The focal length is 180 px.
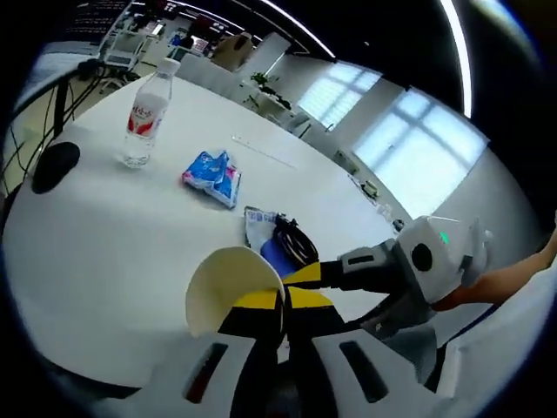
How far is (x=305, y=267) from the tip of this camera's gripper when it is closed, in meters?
0.062

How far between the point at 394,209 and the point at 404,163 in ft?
2.322

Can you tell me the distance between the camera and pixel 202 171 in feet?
1.061

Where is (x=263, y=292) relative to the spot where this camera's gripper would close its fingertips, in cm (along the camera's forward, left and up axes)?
(-2.7, 0.9, 0.2)

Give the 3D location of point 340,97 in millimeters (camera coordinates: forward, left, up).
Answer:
(3182, -1170, 2278)

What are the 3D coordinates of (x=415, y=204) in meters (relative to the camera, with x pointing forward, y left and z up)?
(2.050, -1.798, 0.043)

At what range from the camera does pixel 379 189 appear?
2.467m

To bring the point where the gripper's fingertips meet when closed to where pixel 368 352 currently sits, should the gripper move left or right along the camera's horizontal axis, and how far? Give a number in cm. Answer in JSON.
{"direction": "right", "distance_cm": 3.3}

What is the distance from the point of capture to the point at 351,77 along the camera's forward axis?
9.998 feet

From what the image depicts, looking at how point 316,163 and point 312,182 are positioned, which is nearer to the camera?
point 312,182

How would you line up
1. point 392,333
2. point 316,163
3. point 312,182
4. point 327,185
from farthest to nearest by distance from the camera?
point 316,163 → point 327,185 → point 312,182 → point 392,333

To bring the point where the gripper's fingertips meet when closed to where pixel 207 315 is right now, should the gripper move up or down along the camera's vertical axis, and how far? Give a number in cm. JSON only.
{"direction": "down", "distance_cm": 2.4}

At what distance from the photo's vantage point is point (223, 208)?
0.303 metres

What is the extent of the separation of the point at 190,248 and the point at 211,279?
128 millimetres

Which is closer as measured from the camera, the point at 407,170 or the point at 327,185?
the point at 327,185

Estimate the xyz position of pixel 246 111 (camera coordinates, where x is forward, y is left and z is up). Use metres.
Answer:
(0.968, 0.222, 0.570)

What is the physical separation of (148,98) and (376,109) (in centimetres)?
341.6

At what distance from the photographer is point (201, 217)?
0.847 feet

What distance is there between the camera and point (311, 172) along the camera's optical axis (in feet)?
2.690

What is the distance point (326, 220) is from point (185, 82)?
979 mm

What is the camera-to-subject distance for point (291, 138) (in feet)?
3.641

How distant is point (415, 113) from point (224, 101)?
2864 millimetres

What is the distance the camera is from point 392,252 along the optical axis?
15.9cm

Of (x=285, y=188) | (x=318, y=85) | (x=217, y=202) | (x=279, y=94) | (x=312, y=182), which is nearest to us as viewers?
(x=217, y=202)

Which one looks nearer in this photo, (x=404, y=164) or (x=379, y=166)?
(x=404, y=164)

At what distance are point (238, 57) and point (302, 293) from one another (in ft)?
9.488

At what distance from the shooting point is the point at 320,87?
360.9 centimetres
